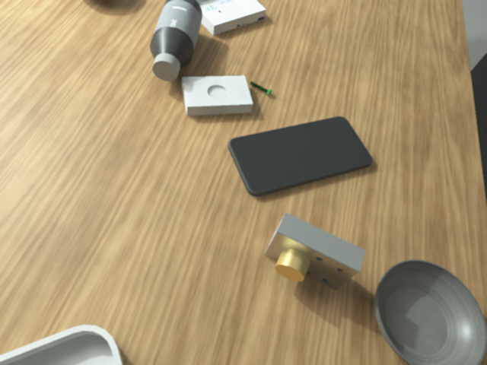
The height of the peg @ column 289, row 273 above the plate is 16 mm.
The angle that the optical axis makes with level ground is 57°.
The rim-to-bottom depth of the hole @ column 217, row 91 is 3 mm.
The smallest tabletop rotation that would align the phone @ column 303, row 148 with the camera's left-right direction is 21°.
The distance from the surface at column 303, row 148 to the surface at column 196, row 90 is 143 mm.
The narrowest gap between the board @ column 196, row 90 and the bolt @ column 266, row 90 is 8 mm.
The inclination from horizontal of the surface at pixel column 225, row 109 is 88°.
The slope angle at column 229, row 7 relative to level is 0°.
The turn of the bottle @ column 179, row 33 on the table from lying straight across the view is 85°.
